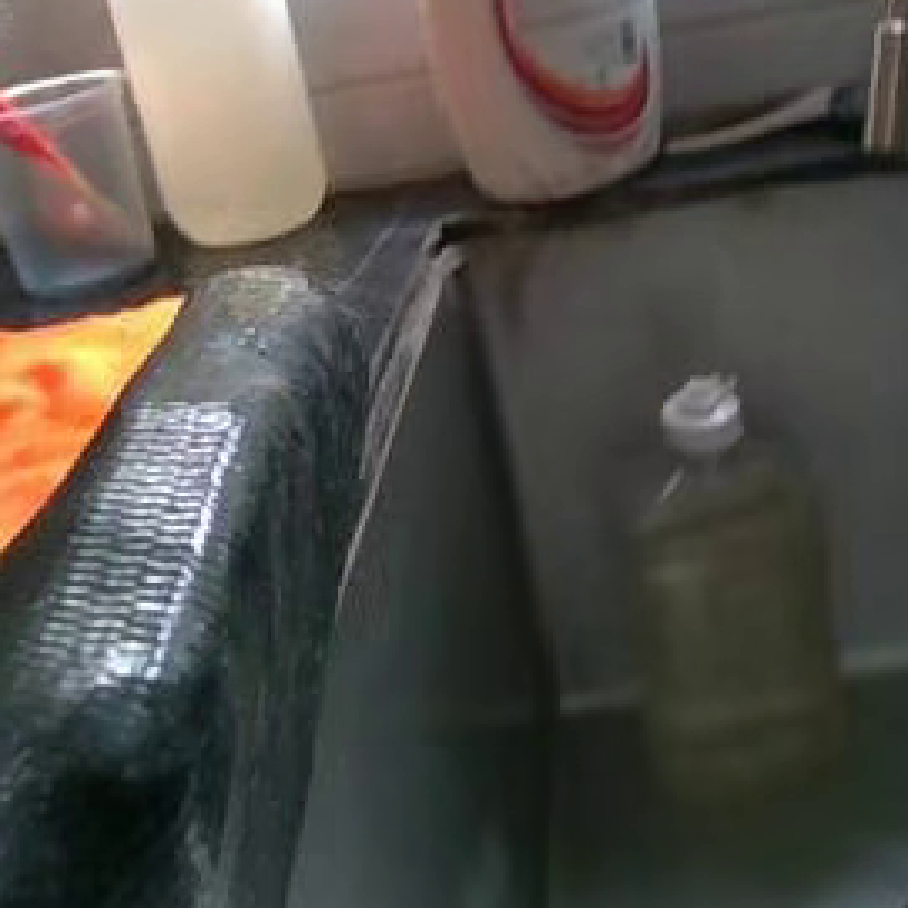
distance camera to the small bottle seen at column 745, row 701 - 508 mm
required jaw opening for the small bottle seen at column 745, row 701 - 73 mm
